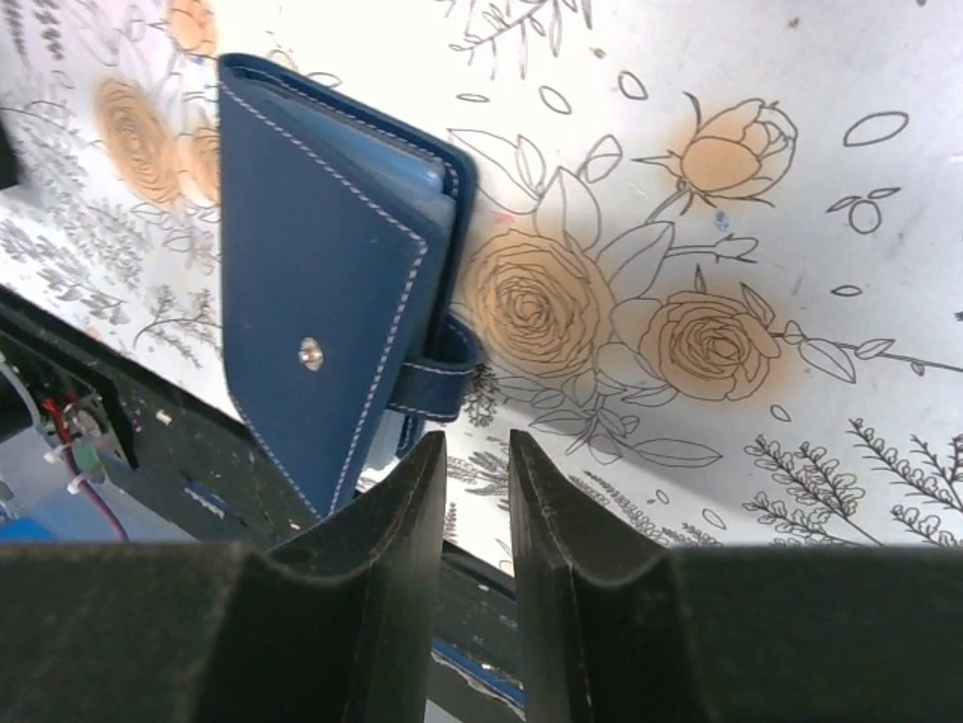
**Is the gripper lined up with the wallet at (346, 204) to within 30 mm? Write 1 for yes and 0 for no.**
0

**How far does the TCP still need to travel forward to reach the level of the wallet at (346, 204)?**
2.5 cm

